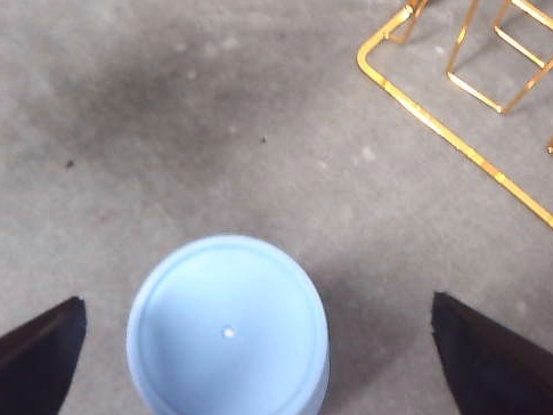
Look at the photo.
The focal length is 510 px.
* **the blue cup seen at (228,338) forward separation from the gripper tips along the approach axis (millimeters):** 44
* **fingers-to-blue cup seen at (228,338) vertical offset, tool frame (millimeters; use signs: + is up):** -41
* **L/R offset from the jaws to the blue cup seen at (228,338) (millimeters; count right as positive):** -11
